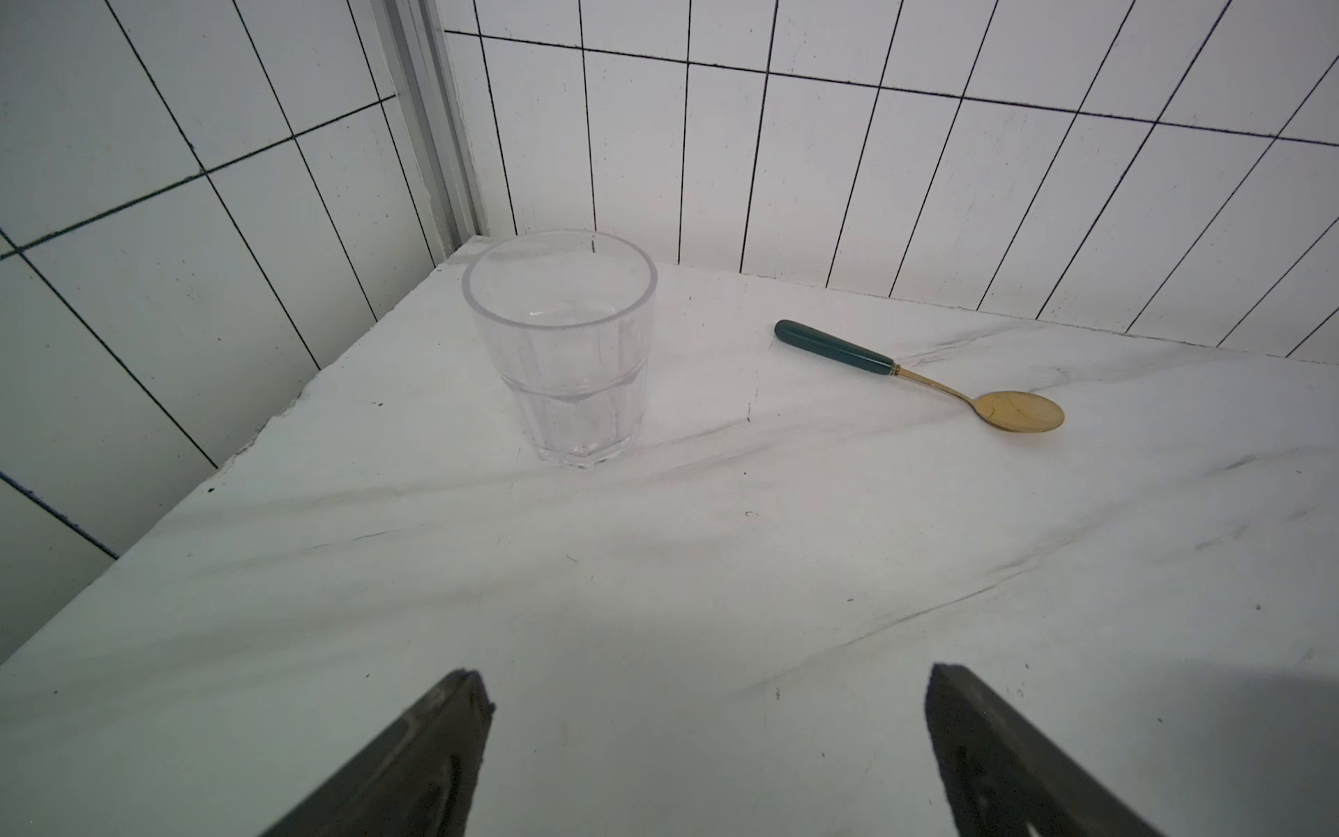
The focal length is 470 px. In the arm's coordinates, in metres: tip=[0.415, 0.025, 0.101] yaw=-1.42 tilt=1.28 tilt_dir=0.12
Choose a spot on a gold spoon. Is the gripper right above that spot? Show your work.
Gold spoon: pixel (943, 383)
Going straight down, the gripper lands at: (668, 792)
Error right in the image ≈ 0.180 m
Error up in the image ≈ 0.214 m
Image right, in the arm's axes = (cos(yaw), sin(yaw)) = (cos(-1.42), sin(-1.42)) = (0.150, -0.989)
Image up, in the arm's axes = (-sin(yaw), cos(yaw)) = (0.989, 0.150)
Move = error right × image right + error up × image up = 0.180 × (0.150, -0.989) + 0.214 × (0.989, 0.150) = (0.239, -0.146) m
New position = tip + move = (0.415, 0.025) + (0.239, -0.146) = (0.654, -0.121) m
Distance to move = √(0.239² + (-0.146)²) = 0.280 m
Lined up (within 0.02 m)? 0.280 ≥ 0.02, so no
